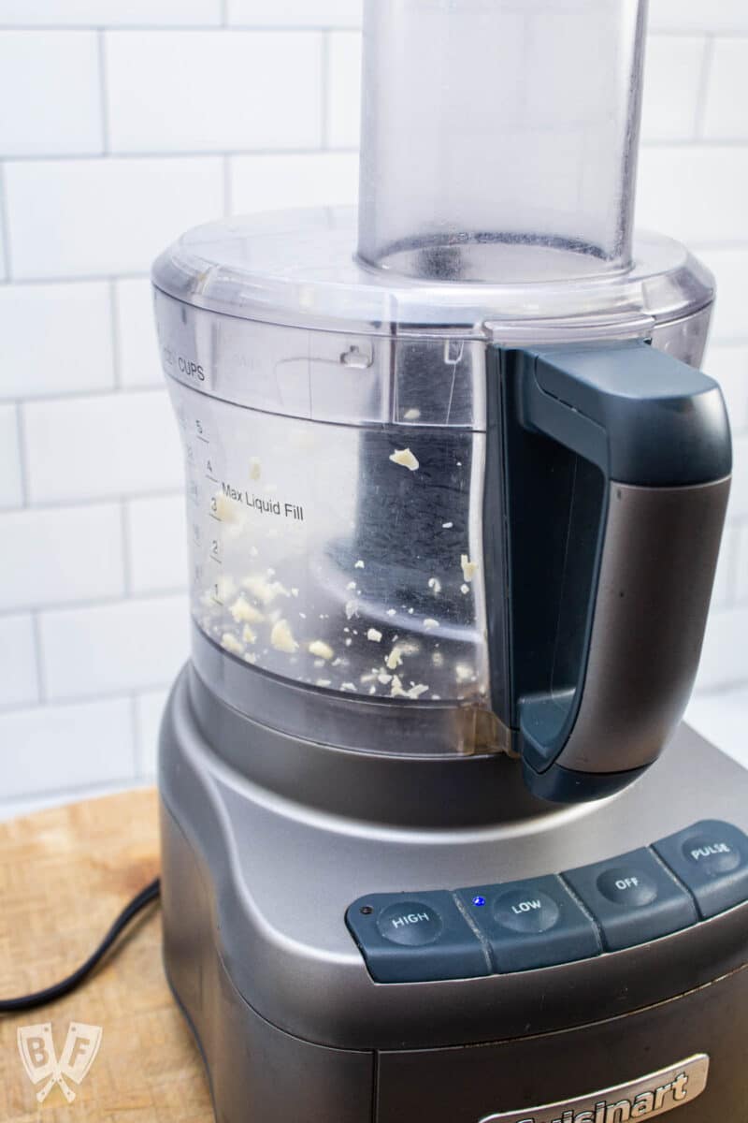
(1) Does the off button at column 633, row 898 or the spot at pixel column 99, row 200 sit farther from the camera?
a) the off button at column 633, row 898
b) the spot at pixel column 99, row 200
Solution: b)
(2) What's the z-distance of the low button at column 530, row 923 from the camera?
a) 11 inches
b) 48 inches
c) 97 inches
d) 23 inches
Solution: d)
(3) Tell me the distance from the camera to the spot at pixel column 283, row 361.
a) 34 inches
b) 23 inches
Solution: b)
(4) How far from the off button at column 633, row 898 is the food processor lid at column 399, row 302?
a) 8 inches
b) 15 inches
c) 5 inches
d) 26 inches
Solution: a)
(5) Depth to the food processor lid at column 399, row 302, please.
a) 44 inches
b) 23 inches
Solution: b)
(6) The spot at pixel column 18, row 492 — depth?
a) 69 inches
b) 17 inches
c) 34 inches
d) 139 inches
Solution: c)
(7) I'd like the distance from the camera to the spot at pixel column 411, row 441.
a) 24 inches
b) 40 inches
Solution: a)
